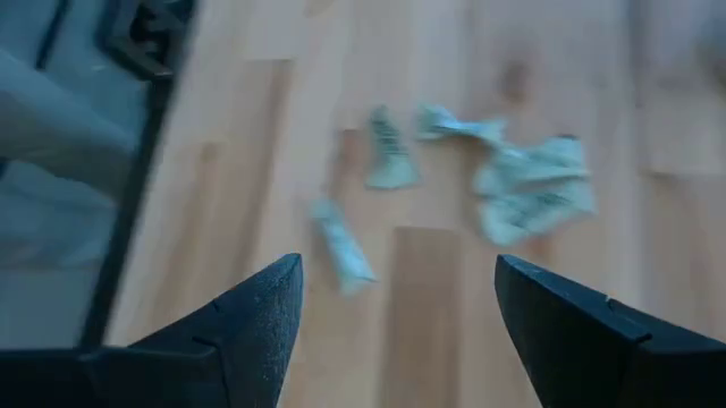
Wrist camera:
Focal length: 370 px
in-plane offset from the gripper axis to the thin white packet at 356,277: 2 cm to the left, 6 cm down
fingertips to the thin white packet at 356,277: 11 cm
